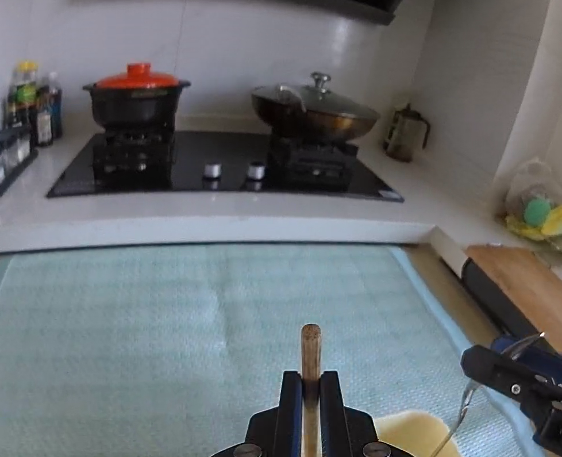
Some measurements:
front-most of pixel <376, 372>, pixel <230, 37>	pixel <376, 372>
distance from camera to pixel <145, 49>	0.89 metres
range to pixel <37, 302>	0.42 metres
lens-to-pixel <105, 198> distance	0.59 metres
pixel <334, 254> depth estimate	0.63 metres
